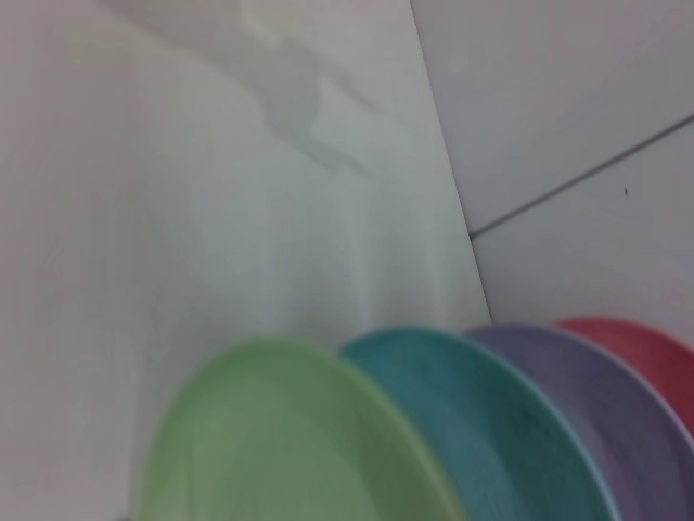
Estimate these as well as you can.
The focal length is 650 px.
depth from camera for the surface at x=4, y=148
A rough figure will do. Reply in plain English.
Roughly 13 inches from the viewpoint.
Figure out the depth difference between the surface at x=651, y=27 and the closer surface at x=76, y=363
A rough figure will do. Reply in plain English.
by 4 inches
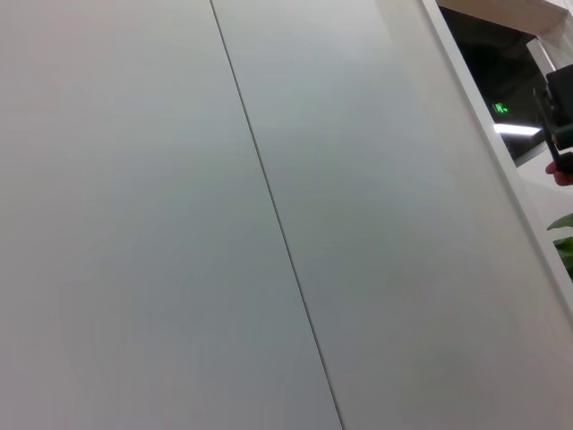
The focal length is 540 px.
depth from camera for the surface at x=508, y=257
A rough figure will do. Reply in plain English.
Roughly 44 inches from the viewpoint.
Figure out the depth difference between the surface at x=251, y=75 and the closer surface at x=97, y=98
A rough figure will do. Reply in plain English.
by 7 inches
